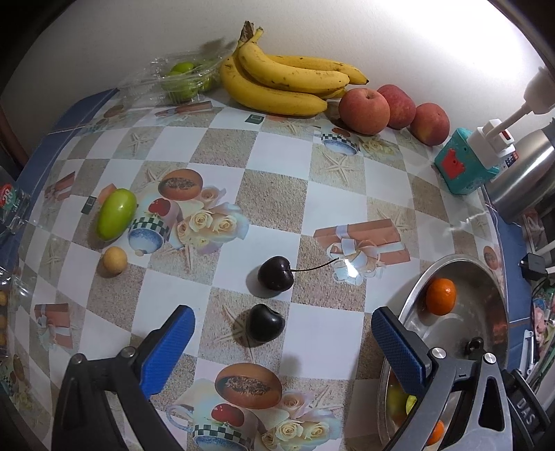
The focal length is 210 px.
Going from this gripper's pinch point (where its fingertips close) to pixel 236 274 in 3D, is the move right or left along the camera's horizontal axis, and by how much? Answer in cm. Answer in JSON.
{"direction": "left", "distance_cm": 3.7}

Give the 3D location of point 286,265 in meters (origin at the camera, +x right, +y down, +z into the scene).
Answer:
(0.004, 0.016, 0.159)

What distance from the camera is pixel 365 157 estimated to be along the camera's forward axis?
0.773 ft

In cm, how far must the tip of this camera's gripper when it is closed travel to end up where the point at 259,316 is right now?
2.4

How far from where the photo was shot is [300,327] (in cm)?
16.2

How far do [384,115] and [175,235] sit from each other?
0.287 metres

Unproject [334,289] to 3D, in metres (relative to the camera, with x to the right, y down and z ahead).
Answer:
(0.046, 0.039, 0.175)

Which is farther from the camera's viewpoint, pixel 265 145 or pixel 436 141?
pixel 436 141

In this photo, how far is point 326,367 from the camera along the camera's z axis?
0.150 meters

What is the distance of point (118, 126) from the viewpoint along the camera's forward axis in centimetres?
22.6

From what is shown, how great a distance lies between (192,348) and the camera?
0.145 metres

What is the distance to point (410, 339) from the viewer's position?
74 millimetres

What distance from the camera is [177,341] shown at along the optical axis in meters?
0.084

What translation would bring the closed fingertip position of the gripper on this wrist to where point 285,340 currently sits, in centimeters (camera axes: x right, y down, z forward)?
(0.4, 4.2, 2.6)

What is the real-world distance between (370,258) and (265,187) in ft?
0.401

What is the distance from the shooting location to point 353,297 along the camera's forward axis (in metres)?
0.174

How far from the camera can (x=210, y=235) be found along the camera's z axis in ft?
0.598

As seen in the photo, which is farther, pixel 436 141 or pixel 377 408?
pixel 436 141

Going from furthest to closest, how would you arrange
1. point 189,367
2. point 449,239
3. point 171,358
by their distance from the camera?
point 449,239, point 189,367, point 171,358

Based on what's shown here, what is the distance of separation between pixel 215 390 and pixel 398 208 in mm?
255

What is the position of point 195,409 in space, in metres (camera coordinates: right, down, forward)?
(-0.069, 0.133, 0.124)

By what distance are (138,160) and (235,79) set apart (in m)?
0.170

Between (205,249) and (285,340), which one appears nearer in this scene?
(285,340)

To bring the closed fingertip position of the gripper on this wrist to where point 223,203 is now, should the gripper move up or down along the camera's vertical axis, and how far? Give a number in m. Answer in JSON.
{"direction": "up", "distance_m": 0.073}

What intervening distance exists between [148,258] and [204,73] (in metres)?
0.262

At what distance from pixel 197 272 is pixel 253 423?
13.7 centimetres

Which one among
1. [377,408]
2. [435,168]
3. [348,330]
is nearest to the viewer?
[377,408]
